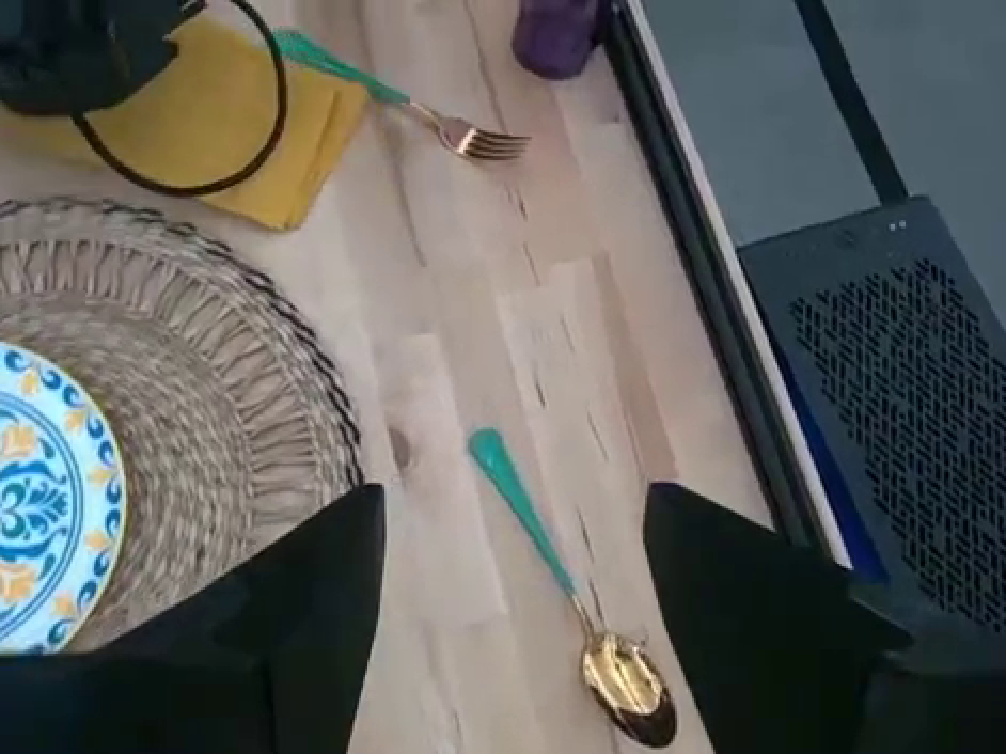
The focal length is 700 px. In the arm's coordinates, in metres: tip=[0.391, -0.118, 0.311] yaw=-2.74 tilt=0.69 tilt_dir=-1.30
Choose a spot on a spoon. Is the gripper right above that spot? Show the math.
Spoon: pixel (560, 577)
Spot straight below the gripper: (407, 589)
Error right in the picture: about 0.092 m
Error up in the picture: about 0.008 m
Picture right, in the arm's axes = (cos(yaw), sin(yaw)) = (cos(-2.74), sin(-2.74)) = (-0.920, -0.391)
Picture up, in the arm's axes = (-sin(yaw), cos(yaw)) = (0.391, -0.920)
Move = error right * picture right + error up * picture up = 0.092 * (-0.920, -0.391) + 0.008 * (0.391, -0.920) = (-0.082, -0.043) m
New position = tip + move = (0.391, -0.118) + (-0.082, -0.043) = (0.309, -0.161) m
Length of the move = sqrt((-0.082)^2 + (-0.043)^2) = 0.093 m
Lined up (within 0.02 m)? 0.093 >= 0.02, so no
